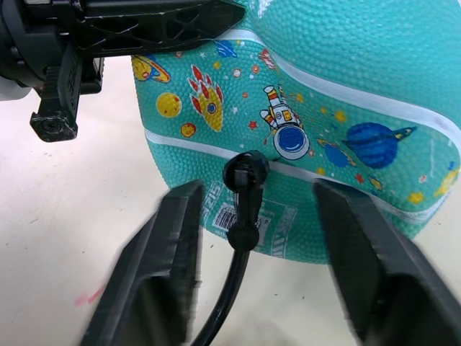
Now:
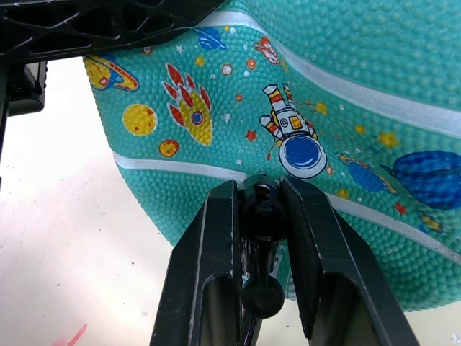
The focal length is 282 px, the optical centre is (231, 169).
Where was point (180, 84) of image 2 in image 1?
[201, 81]
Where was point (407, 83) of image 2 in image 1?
[348, 76]
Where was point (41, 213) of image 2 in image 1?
[72, 193]
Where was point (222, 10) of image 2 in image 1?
[236, 28]
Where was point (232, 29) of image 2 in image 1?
[242, 42]
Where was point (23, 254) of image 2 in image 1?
[55, 226]
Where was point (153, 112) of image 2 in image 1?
[179, 100]
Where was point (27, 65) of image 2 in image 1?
[94, 59]
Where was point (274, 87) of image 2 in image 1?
[271, 87]
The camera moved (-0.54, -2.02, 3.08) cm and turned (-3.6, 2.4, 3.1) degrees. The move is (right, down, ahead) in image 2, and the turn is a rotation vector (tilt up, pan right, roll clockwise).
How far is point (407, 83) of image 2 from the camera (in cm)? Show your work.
In image 1: (348, 76)
Lens distortion: small
With the camera's turn undone = (348, 76) rotated by (3.6, -2.4, -3.1) degrees = (331, 52)
Disparity in x = 331 - 407 = -76 px
Pixels from centre = 331 - 231 = 100 px
Depth = (focal length × move right - pixels from centre × move ahead) / disparity = (282 × (-0.54) - 100 × 3.08) / (-76) = (-152.28 - 308) / (-76) = -460.28 / (-76) = 6.1 cm
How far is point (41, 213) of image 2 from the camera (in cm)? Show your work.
In image 1: (72, 193)
Lens distortion: small
With the camera's turn undone = (72, 193) rotated by (3.6, -2.4, -3.1) degrees = (58, 185)
Disparity in y = 185 - 213 = -28 px
Pixels from centre = 185 - 169 = 16 px
Depth = (focal length × move down - pixels from centre × move ahead) / disparity = (282 × (-2.02) - 16 × 3.08) / (-28) = (-569.64 - 49.28) / (-28) = -618.92 / (-28) = 22.1 cm
